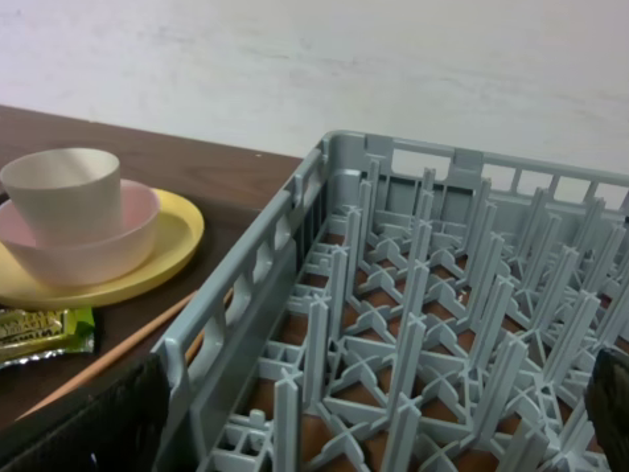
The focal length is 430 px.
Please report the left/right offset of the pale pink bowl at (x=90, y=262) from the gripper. Left: 8.4 inches.
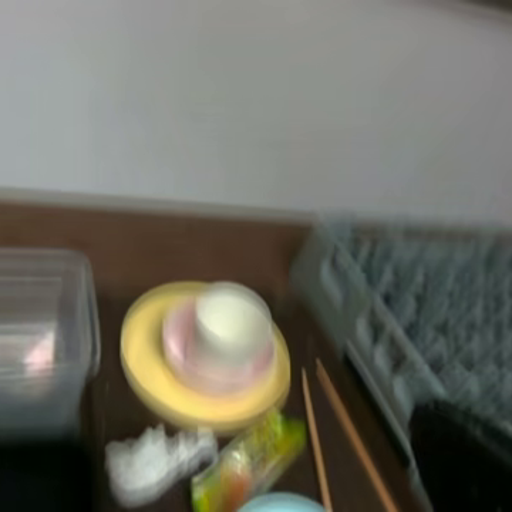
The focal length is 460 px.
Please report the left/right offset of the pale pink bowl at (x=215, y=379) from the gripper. Right: 0.5 inches.
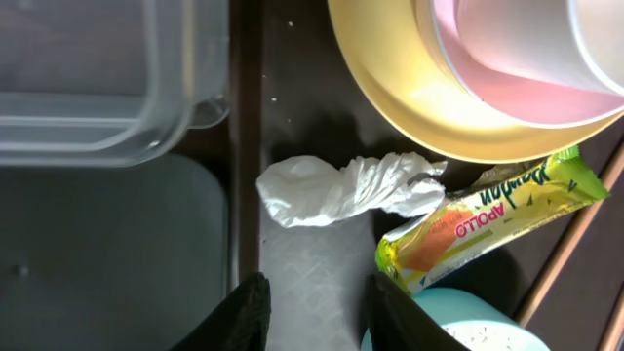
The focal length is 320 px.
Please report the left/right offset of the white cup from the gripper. Right: 2.8 inches.
